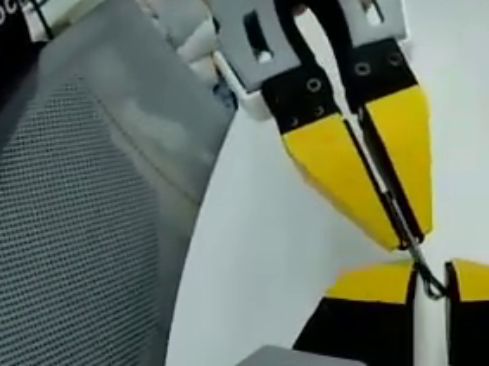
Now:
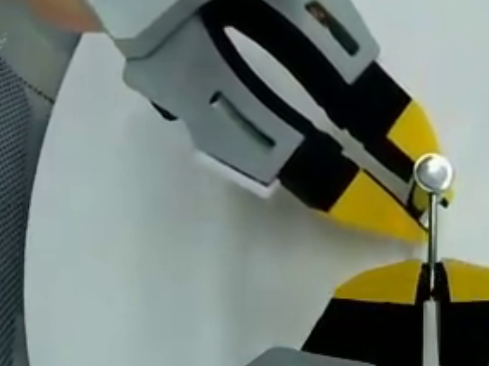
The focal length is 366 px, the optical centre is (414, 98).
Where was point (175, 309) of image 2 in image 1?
hidden
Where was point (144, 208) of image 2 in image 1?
[326, 264]
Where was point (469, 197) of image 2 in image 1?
out of view
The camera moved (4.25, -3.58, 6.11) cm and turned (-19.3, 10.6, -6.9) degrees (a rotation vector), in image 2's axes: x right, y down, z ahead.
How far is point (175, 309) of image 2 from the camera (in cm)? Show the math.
Same point in image 1: hidden, so can't triangulate
Depth ≈ 12.4 cm
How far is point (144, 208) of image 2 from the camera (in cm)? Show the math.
Same point in image 1: (326, 264)
Lens distortion: too large to triangulate
Depth ≈ 14.7 cm
